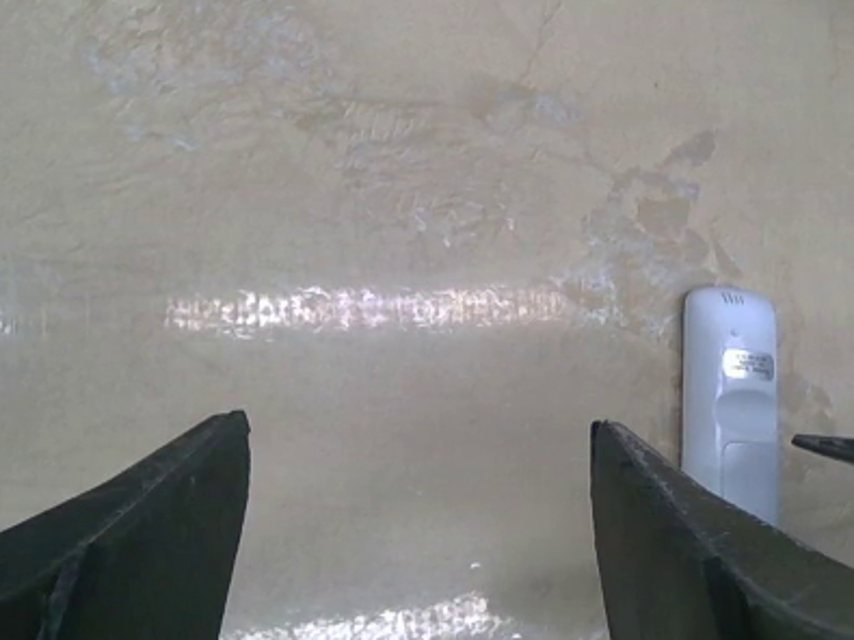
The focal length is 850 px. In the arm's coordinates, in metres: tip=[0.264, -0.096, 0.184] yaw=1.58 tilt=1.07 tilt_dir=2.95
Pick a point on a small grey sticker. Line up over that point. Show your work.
Small grey sticker: pixel (740, 366)
Going straight down, the gripper lands at: (269, 450)
Error right in the picture ≈ 0.195 m
Error up in the picture ≈ 0.037 m
Picture right, in the arm's axes = (cos(yaw), sin(yaw)) = (cos(1.58), sin(1.58)) = (-0.009, 1.000)
Picture up, in the arm's axes = (-sin(yaw), cos(yaw)) = (-1.000, -0.009)
Move = error right · picture right + error up · picture up = 0.195 · (-0.009, 1.000) + 0.037 · (-1.000, -0.009) = (-0.039, 0.195) m
Target = tip + move = (0.264, -0.096) + (-0.039, 0.195) = (0.225, 0.099) m
Distance to move = √((-0.039)² + 0.195²) = 0.199 m
Lined up already (within 0.02 m)? 0.199 ≥ 0.02, so no
